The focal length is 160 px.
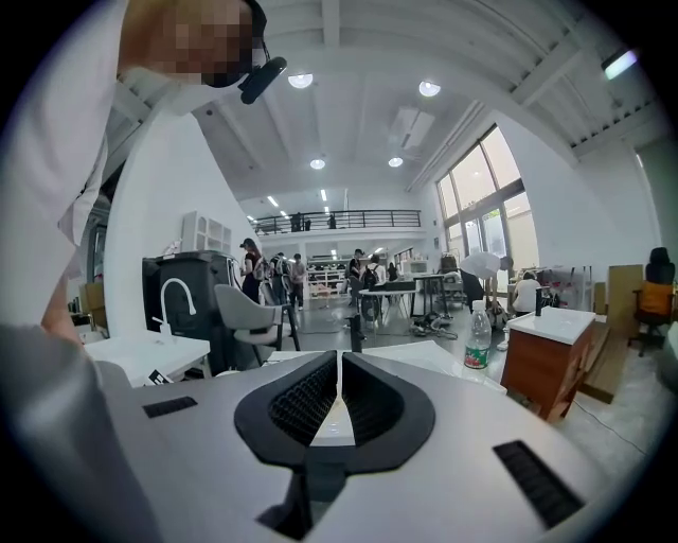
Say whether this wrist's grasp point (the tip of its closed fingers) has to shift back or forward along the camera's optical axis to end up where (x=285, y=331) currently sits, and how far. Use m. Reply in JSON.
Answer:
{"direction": "forward", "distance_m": 0.898}

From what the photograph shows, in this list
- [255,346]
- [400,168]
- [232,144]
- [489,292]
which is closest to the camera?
[255,346]

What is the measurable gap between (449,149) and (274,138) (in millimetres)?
5311

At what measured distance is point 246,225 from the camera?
3.575 m

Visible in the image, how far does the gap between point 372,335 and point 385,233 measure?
4545 millimetres

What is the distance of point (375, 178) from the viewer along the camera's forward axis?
5.414 metres

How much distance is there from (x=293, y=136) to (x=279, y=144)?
0.551 m

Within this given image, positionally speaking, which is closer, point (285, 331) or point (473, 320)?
point (473, 320)

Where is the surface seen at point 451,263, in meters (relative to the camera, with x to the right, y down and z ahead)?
(3.421, -0.285, 4.354)

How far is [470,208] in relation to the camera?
3.689m

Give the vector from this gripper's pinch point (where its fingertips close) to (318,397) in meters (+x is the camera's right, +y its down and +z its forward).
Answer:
(-0.006, 0.021, -0.026)

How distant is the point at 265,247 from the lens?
5516 millimetres

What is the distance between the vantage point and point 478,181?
321.3 cm

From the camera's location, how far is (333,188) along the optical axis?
541.5 centimetres

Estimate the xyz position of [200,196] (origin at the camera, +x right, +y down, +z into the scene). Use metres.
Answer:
(-2.309, -1.258, 2.004)

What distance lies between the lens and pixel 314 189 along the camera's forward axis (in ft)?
17.559

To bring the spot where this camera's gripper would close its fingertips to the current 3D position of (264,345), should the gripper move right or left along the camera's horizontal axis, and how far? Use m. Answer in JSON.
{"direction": "left", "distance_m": 0.470}

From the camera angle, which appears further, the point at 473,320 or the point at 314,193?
the point at 314,193

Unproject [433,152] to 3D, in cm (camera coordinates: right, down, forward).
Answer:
(300.3, -388.6, 401.4)

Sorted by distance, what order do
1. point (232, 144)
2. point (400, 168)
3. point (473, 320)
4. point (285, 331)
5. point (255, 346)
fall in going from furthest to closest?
point (400, 168) → point (232, 144) → point (255, 346) → point (285, 331) → point (473, 320)

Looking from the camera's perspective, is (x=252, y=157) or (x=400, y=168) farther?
(x=400, y=168)

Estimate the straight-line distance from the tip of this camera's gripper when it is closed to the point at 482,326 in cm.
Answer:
39.4

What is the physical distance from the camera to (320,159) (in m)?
4.710

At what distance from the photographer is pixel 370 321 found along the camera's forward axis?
2.587 metres

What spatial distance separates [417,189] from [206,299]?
7.210 meters

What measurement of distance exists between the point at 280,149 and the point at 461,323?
6294 millimetres

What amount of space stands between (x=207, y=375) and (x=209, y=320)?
0.442m
